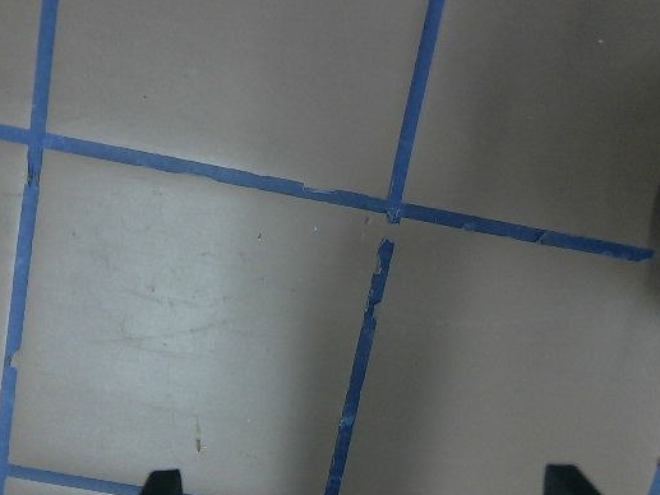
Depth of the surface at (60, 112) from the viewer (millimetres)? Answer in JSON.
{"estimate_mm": 378}

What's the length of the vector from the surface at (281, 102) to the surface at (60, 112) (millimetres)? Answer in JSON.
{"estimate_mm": 142}

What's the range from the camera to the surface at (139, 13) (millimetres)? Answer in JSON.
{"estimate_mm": 372}

